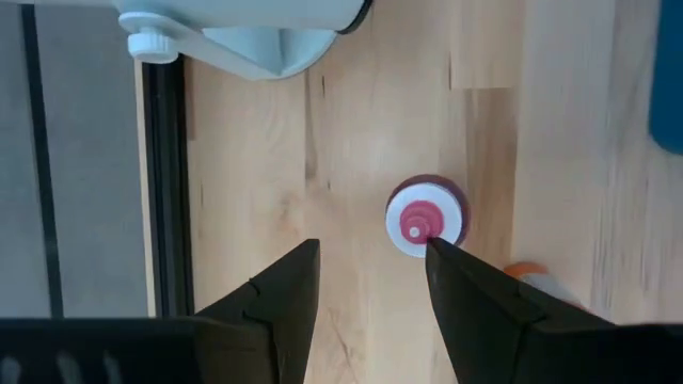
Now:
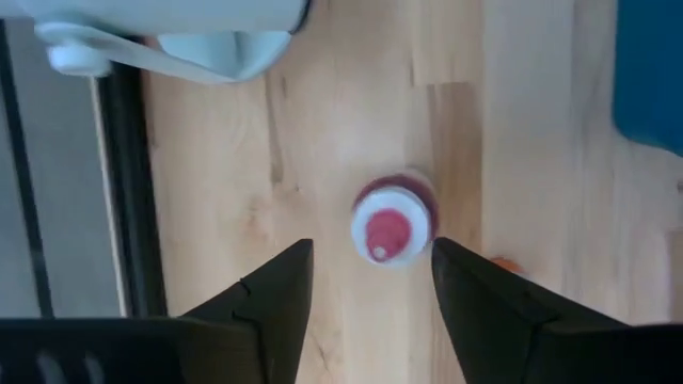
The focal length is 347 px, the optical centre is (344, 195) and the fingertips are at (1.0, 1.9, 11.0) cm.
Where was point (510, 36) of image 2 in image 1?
[550, 44]
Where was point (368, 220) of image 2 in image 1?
[404, 211]
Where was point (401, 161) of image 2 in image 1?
[434, 163]
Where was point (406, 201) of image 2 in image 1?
[441, 194]
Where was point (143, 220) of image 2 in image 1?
[177, 210]
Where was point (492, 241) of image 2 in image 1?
[520, 245]
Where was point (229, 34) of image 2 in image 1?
[275, 31]
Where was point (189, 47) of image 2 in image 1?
[239, 42]
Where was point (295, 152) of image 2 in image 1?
[329, 150]
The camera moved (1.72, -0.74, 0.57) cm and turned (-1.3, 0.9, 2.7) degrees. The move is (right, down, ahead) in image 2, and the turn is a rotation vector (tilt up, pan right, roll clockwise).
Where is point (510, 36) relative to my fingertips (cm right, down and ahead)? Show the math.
Match in image 1: (550, 44)
Lens distortion: small
Without the rotation = (550, 44) rotated by (1.3, -0.9, -2.7) degrees = (537, 26)
Disparity in x = 537 − 510 = 27 px
Pixels from centre = 537 − 344 = 193 px
Depth = (focal length × move right − pixels from centre × move ahead) / disparity = (347 × 1.72 − 193 × 0.57) / 27 = (596.84 − 110.01) / 27 = 486.83 / 27 = 18.0 cm
Right of the camera = (x − centre x) × depth / focal length = (510 − 344) × 18.0 / 347 = 8.6 cm
Down from the camera = (y − centre y) × depth / focal length = (36 − 195) × 18.0 / 347 = -8.2 cm
From the fingertips = (right, down, depth) − fingertips = (8.6, -8.2, 18.0) − (1.0, 1.9, 11.0) = (7.6, -10.1, 7.0) cm
Between the fingers? no
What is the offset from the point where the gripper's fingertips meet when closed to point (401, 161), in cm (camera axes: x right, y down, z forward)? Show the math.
Match in image 1: (434, 163)
Lens distortion: small
Without the rotation = (434, 163) rotated by (1.3, -0.9, -2.7) degrees = (427, 151)
Disparity in x = 427 − 401 = 26 px
Pixels from centre = 427 − 344 = 83 px
Depth = (focal length × move right − pixels from centre × move ahead) / disparity = (347 × 1.72 − 83 × 0.57) / 26 = (596.84 − 47.31) / 26 = 549.53 / 26 = 21.1 cm
Right of the camera = (x − centre x) × depth / focal length = (401 − 344) × 21.1 / 347 = 3.5 cm
Down from the camera = (y − centre y) × depth / focal length = (161 − 195) × 21.1 / 347 = -2.1 cm
From the fingertips = (right, down, depth) − fingertips = (3.5, -2.1, 21.1) − (1.0, 1.9, 11.0) = (2.5, -4.0, 10.1) cm
Between the fingers? no
